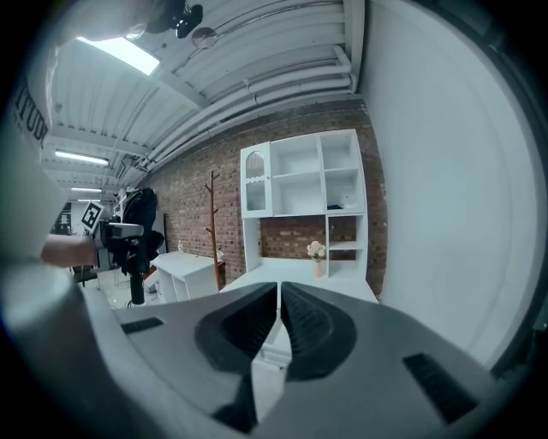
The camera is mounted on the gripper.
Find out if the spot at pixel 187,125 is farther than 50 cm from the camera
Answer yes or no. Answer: yes
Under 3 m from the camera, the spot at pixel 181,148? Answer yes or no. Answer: yes
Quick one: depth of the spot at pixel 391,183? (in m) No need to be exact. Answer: 0.89 m
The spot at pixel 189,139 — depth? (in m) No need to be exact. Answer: 1.61 m
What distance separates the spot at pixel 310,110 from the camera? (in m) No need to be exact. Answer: 1.21 m
